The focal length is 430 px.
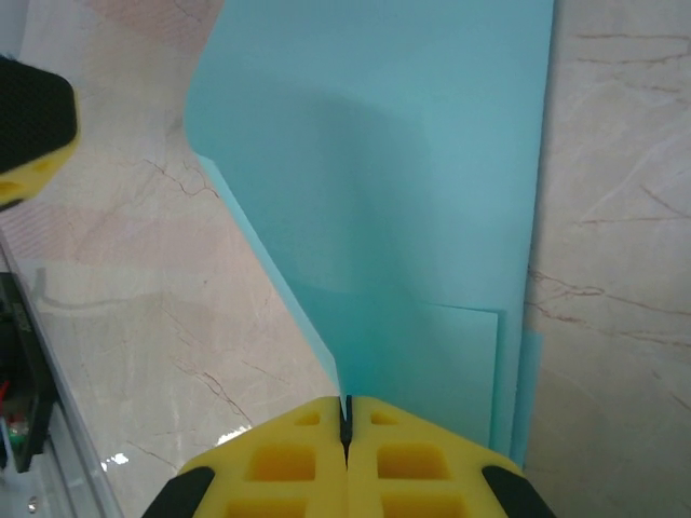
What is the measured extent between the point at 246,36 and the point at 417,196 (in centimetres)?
10.5

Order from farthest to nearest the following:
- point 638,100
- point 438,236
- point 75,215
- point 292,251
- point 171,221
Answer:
point 75,215, point 171,221, point 292,251, point 438,236, point 638,100

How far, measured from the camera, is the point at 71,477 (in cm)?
24.2

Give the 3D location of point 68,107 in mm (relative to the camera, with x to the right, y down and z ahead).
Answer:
(-63, -36, 98)

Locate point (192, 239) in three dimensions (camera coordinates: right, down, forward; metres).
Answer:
(-0.060, -0.009, 0.172)

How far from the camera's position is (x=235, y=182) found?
0.153m

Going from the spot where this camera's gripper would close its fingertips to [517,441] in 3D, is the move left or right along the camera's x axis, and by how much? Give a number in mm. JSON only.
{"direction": "right", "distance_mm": 32}

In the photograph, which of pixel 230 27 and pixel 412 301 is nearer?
pixel 412 301

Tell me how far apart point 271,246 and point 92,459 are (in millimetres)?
179

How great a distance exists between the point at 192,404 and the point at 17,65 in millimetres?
120

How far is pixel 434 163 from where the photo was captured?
9.5cm

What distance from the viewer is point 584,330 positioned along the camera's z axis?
75mm

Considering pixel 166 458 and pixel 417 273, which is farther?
pixel 166 458

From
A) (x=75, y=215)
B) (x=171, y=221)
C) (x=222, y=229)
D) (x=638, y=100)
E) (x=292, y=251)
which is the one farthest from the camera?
(x=75, y=215)

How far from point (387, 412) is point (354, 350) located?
2.8 cm

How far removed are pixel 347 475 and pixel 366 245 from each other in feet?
0.193

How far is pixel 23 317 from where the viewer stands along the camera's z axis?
1.111ft

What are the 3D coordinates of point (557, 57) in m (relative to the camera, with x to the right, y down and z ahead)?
(0.042, -0.039, 0.082)

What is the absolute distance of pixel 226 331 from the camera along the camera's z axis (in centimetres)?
15.0

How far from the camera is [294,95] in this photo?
13.4 cm

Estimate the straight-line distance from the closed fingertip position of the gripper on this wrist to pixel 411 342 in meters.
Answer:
0.022

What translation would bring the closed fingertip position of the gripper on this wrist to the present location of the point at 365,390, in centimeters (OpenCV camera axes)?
(0.5, -0.4, 0.9)

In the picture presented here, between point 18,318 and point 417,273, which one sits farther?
point 18,318

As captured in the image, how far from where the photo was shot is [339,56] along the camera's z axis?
120 mm

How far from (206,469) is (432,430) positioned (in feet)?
0.122

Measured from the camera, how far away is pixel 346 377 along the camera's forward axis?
10.6 cm

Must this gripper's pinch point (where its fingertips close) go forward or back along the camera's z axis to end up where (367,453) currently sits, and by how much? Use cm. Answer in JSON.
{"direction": "back", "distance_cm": 2.7}
